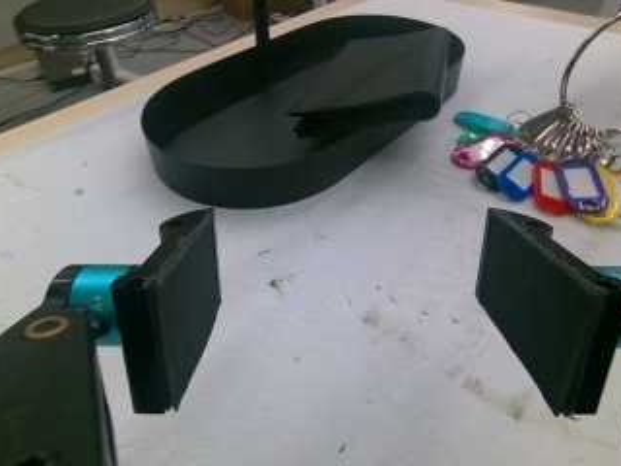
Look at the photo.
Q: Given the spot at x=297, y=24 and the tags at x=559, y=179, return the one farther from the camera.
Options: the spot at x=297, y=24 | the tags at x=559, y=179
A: the spot at x=297, y=24
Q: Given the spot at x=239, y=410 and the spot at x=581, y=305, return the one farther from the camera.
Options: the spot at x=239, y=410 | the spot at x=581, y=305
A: the spot at x=239, y=410
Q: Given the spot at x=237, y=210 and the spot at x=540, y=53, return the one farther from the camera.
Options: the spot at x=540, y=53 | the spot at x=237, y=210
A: the spot at x=540, y=53
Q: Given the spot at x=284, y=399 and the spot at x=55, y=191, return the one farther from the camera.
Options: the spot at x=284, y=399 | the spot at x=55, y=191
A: the spot at x=55, y=191
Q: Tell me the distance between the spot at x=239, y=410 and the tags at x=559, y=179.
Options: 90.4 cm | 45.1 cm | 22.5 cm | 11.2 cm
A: 22.5 cm
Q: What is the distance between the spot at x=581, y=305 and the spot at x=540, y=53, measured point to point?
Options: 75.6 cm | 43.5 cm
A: 43.5 cm
